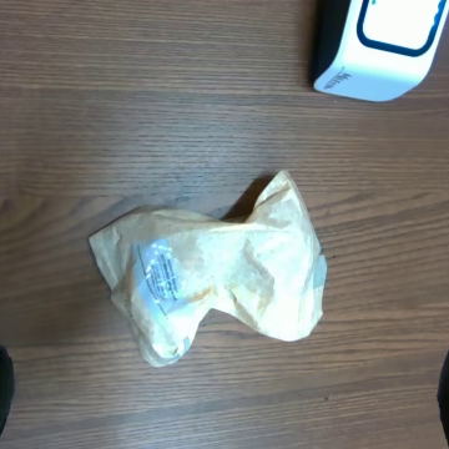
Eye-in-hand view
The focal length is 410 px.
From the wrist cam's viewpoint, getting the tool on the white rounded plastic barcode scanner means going up.
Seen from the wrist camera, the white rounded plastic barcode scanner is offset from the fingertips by 13.0 cm right.
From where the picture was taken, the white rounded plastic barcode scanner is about 32.5 cm away.
